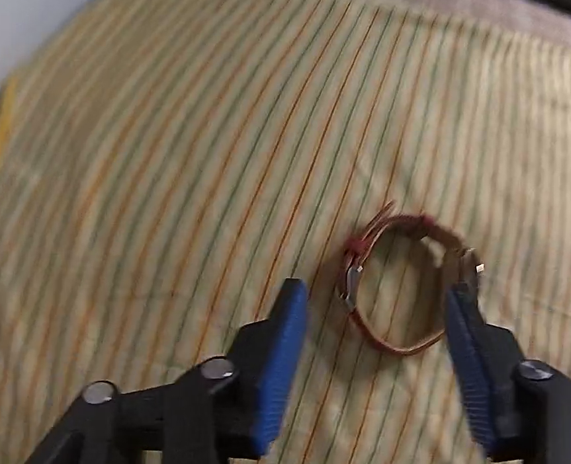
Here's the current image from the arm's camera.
Q1. How far into the scene is the spot at pixel [302, 172], counting from the camera?
A1. Roughly 7.4 inches

Q2. Camera distance of the spot at pixel [132, 297]?
A2. Roughly 6.8 inches

Q3. Quick one: the spot at pixel [173, 170] or the spot at pixel [529, 67], which is farther out from the camera?
A3. The spot at pixel [529, 67]

Q4. distance from camera to the spot at pixel [405, 55]?
A4. Roughly 8.4 inches

Q5. Tell me if the spot at pixel [118, 293] is nearer to the camera than 4.7 inches. Write 1 for yes and 0 for no.
A5. 0

